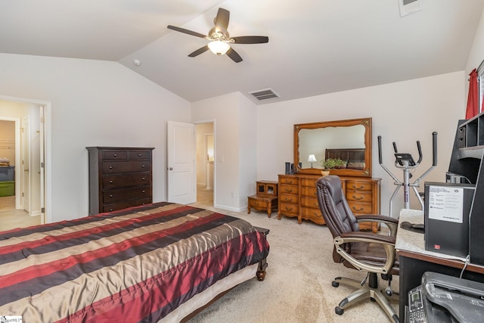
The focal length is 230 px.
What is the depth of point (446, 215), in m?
1.085
